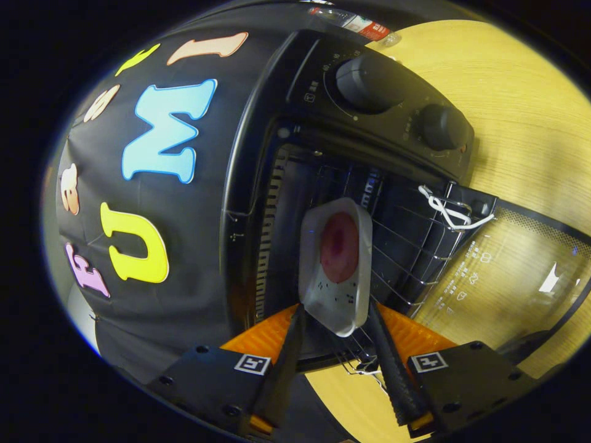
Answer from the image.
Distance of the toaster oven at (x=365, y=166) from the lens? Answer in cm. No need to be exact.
11cm
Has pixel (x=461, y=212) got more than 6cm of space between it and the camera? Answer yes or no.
yes
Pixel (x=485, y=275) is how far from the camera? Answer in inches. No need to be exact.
4in
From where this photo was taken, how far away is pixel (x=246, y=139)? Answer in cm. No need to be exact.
8cm
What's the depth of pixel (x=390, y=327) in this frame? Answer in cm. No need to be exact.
9cm
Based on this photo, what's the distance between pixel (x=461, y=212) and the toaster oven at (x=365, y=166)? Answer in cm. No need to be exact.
8cm
